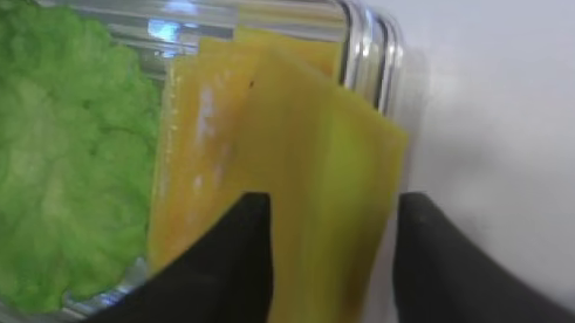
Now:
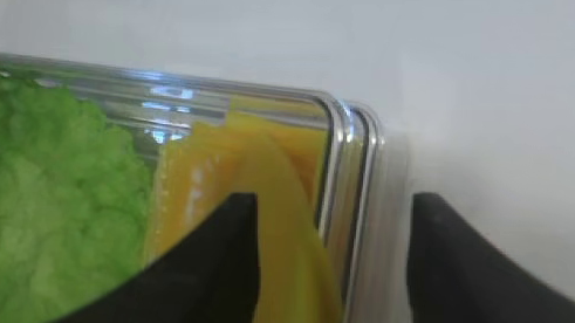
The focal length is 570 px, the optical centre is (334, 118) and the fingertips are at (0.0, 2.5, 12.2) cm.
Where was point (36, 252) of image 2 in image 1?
[46, 174]
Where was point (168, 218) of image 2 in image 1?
[178, 136]
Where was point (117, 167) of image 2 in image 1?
[124, 87]
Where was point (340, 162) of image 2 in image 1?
[358, 68]
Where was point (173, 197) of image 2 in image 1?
[183, 115]
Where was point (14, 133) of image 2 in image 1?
[16, 55]
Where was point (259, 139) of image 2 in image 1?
[270, 56]
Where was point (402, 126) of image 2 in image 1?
[418, 42]
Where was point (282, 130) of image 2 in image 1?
[295, 46]
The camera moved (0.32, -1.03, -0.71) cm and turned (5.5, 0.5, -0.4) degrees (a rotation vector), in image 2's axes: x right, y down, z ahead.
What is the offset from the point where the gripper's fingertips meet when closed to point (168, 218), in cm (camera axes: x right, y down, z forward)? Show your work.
In image 1: (178, 136)
Lens distortion: small
With the camera's turn undone = (178, 136) rotated by (-5.5, -0.5, 0.4) degrees = (171, 190)
Parallax in y = 190 - 218 = -28 px
Pixels from centre = 190 - 118 = 72 px
Depth = (focal length * move down - pixels from centre * move ahead) / parallax = (570 * (-1.03) - 72 * (-0.71)) / (-28) = (-587.1 - (-51.12)) / (-28) = -535.98 / (-28) = 19.1 cm
Right of the camera = (x - centre x) * depth / focal length = (168 - 334) * 19.1 / 570 = -5.6 cm
Down from the camera = (y - centre y) * depth / focal length = (218 - 118) * 19.1 / 570 = 3.4 cm
Offset = (right, down, depth) - fingertips = (-5.6, 3.4, 19.1) - (0.0, 2.5, 12.2) = (-5.6, 0.9, 6.9) cm
Would the fingertips close on that exact spot? no
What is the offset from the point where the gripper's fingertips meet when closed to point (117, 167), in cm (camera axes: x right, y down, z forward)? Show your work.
In image 1: (124, 87)
Lens distortion: small
With the camera's turn undone = (124, 87) rotated by (-5.5, -0.5, 0.4) degrees = (119, 140)
Parallax in y = 140 - 167 = -27 px
Pixels from centre = 140 - 118 = 22 px
Depth = (focal length * move down - pixels from centre * move ahead) / parallax = (570 * (-1.03) - 22 * (-0.71)) / (-27) = (-587.1 - (-15.62)) / (-27) = -571.48 / (-27) = 21.2 cm
Right of the camera = (x - centre x) * depth / focal length = (117 - 334) * 21.2 / 570 = -8.1 cm
Down from the camera = (y - centre y) * depth / focal length = (167 - 118) * 21.2 / 570 = 1.8 cm
Offset = (right, down, depth) - fingertips = (-8.1, 1.8, 21.2) - (0.0, 2.5, 12.2) = (-8.1, -0.7, 9.0) cm
Would the fingertips close on that exact spot? no
